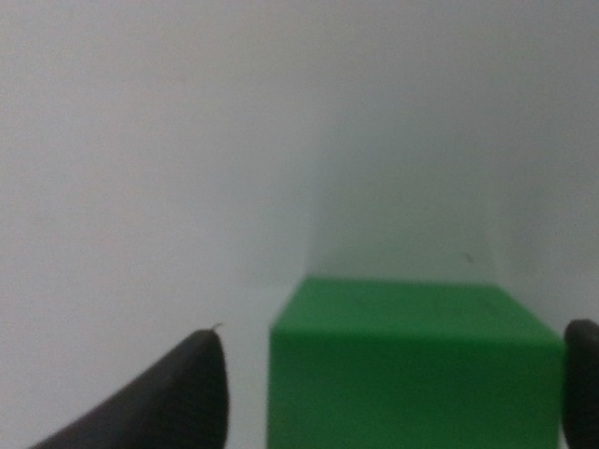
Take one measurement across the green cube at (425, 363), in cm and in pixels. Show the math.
Physical span ≈ 5.5 cm
Endpoints: (270, 363), (562, 363)
Span in pixels = 562 − 270 = 292 px
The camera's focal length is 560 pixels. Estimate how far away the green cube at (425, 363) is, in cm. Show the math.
Distance from the camera = focal length × physical span ÷ span in pixels = 560 × 5.5 ÷ 292 = 10.5 cm
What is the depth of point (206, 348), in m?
0.108
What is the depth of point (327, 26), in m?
0.145
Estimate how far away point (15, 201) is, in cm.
14.7
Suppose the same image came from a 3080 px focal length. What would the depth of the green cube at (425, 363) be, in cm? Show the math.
Distance from the camera = focal length × physical span ÷ span in pixels = 3080 × 5.5 ÷ 292 = 58.0 cm
